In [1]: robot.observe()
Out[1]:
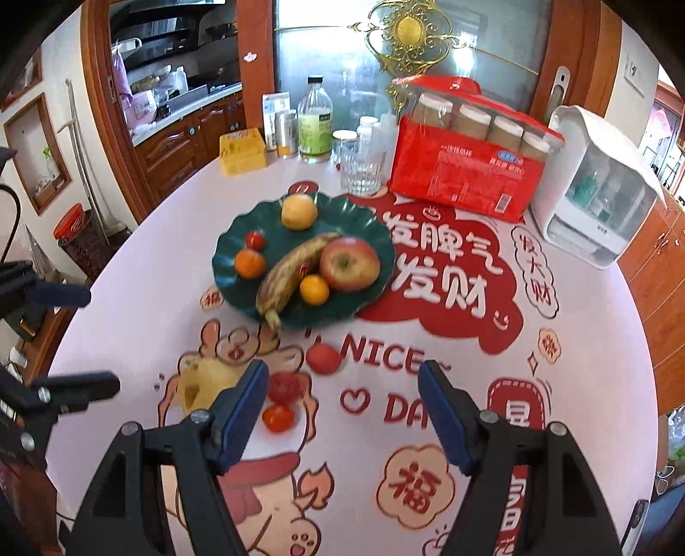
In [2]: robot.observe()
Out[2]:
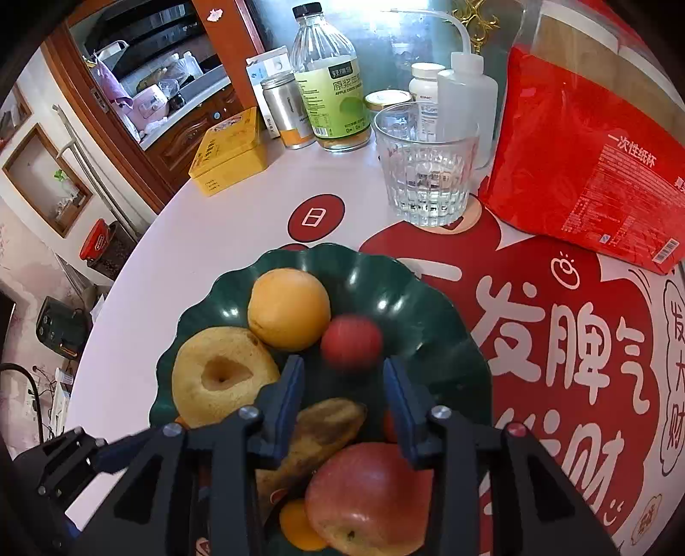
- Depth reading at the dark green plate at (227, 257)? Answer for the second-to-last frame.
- 32.8 centimetres.
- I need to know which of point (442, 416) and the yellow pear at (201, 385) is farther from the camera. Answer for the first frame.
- The yellow pear at (201, 385).
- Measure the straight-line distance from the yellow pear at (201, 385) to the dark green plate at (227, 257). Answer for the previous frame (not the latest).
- 19.1 centimetres.
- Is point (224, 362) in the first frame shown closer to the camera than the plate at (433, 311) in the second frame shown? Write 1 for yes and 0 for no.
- 0
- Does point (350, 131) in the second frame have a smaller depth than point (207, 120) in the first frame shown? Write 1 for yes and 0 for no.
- 1
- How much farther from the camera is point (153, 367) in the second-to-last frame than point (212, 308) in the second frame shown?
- 5.4 centimetres.
